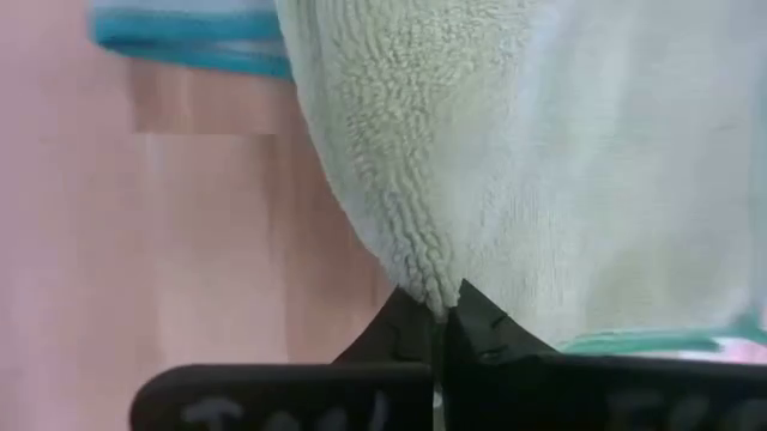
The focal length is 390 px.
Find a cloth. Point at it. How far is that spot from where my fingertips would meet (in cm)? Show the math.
Where the fingertips would meet: at (422, 284), depth ≈ 10.9 cm
Cloth: at (204, 34), depth ≈ 11.8 cm
Ahead = object depth - fingertip depth = 11.8 - 10.9 = 0.9 cm
Right of the fingertips ≈ -6.6 cm
Down from the fingertips ≈ -7.5 cm
Distance = sqrt(ahead^2 + right^2 + down^2) = sqrt(0.9^2 + (-6.6)^2 + (-7.5)^2) = 10.0 cm
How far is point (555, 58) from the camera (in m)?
0.140
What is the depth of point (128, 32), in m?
0.114
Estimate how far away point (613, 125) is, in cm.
15.0
